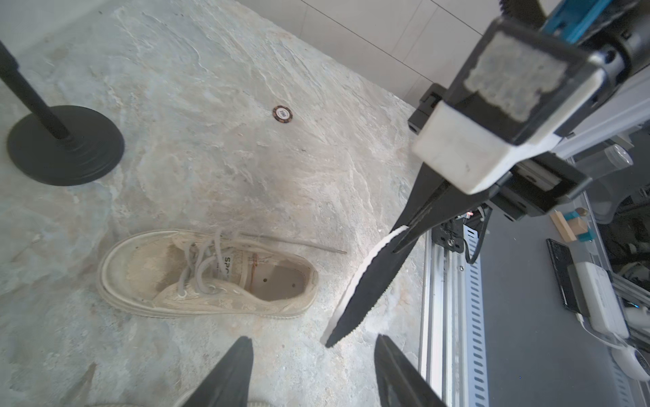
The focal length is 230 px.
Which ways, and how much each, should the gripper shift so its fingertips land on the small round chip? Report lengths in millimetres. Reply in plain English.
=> Roughly 63 mm left, 47 mm up and 418 mm forward.
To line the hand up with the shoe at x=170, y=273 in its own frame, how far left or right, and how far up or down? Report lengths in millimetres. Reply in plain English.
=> Aligning the claw with the shoe at x=170, y=273 in gripper coordinates takes 164 mm left and 85 mm down.
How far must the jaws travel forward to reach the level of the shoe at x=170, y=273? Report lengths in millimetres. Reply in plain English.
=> Roughly 139 mm ahead of the tips.
